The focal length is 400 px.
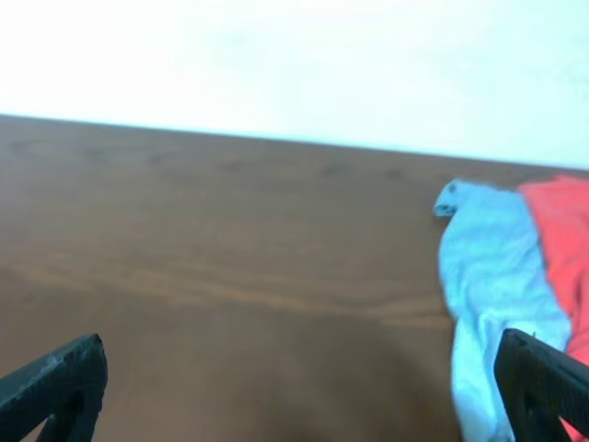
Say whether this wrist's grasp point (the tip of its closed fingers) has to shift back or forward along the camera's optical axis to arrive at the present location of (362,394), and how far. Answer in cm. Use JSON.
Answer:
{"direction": "forward", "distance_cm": 18.6}

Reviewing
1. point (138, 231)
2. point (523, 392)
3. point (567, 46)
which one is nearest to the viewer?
point (523, 392)

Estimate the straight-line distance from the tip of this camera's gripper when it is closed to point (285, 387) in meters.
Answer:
0.205

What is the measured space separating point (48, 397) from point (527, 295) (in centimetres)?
37.6

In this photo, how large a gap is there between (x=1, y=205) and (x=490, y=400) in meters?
0.505

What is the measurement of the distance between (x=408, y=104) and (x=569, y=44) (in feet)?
0.674

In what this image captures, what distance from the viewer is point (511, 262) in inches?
15.07

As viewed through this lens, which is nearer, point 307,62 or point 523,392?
point 523,392

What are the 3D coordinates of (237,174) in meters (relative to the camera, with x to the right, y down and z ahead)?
(-0.074, -0.060, 0.520)

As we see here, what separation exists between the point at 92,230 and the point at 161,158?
164mm

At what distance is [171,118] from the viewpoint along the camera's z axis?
24.15 inches

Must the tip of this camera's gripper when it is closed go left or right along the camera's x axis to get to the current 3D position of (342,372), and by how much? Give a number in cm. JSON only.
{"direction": "right", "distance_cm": 3.6}

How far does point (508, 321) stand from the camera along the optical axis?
0.325 metres

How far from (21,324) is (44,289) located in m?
0.038

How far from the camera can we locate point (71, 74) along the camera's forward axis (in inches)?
23.18

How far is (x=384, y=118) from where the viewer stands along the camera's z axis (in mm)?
575

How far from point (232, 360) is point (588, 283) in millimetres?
313

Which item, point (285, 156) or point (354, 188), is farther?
point (285, 156)

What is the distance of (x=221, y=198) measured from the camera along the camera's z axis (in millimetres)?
472

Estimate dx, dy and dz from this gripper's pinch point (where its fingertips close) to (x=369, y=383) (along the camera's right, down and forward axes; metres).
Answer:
(0.054, 0.084, 0.193)

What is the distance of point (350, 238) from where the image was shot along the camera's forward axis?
42.5 centimetres

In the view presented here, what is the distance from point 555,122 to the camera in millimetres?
550

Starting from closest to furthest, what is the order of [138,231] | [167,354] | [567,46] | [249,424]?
[249,424]
[167,354]
[138,231]
[567,46]

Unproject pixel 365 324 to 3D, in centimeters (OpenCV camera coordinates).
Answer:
(5.9, 8.7, 33.2)

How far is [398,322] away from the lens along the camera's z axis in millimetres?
336

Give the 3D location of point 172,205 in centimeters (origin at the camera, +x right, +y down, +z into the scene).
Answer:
(-13.9, -1.8, 45.5)
